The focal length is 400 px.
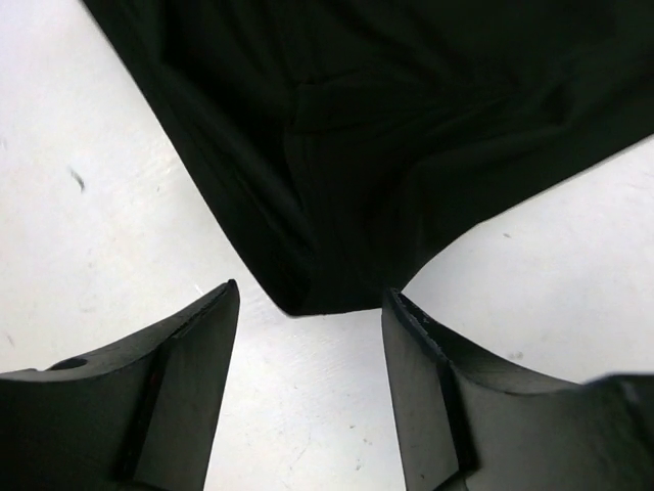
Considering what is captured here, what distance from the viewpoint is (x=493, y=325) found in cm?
25.2

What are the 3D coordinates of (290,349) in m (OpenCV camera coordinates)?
(-0.022, 0.064, 0.252)

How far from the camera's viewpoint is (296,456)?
277mm

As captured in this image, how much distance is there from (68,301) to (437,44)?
25.1cm

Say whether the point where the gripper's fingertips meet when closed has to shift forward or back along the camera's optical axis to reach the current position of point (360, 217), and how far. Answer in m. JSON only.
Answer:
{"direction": "forward", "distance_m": 0.073}

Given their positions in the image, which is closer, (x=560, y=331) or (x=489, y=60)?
(x=489, y=60)

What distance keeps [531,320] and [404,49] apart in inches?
7.08

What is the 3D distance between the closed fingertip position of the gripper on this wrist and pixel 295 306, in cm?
9.4

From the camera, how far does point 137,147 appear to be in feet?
0.693

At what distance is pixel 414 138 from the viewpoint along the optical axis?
211mm

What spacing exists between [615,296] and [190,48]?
28.6 cm

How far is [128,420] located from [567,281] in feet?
0.836

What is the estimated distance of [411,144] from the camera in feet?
0.696

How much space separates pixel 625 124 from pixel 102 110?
10.87 inches

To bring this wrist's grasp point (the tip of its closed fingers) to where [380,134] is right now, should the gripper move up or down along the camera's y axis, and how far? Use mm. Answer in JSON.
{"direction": "up", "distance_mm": 77}

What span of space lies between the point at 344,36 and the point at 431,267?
135mm

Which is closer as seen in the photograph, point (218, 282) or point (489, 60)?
point (489, 60)

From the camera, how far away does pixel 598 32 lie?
19.7cm

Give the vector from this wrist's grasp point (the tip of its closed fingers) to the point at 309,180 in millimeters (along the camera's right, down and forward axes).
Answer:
(-3, -54, 66)

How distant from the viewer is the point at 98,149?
21.1cm

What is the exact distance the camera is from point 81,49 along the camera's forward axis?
19.6 centimetres

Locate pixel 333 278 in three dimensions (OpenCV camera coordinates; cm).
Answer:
(0.5, 1.8, 23.3)

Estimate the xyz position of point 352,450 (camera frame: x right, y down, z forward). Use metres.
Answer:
(0.019, 0.141, 0.278)

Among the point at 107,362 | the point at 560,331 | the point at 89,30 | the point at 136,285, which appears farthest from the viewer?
the point at 560,331

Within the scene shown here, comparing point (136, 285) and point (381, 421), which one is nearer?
point (136, 285)

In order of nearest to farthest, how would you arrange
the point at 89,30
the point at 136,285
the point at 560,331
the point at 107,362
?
the point at 107,362 < the point at 89,30 < the point at 136,285 < the point at 560,331

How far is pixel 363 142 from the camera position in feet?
0.692
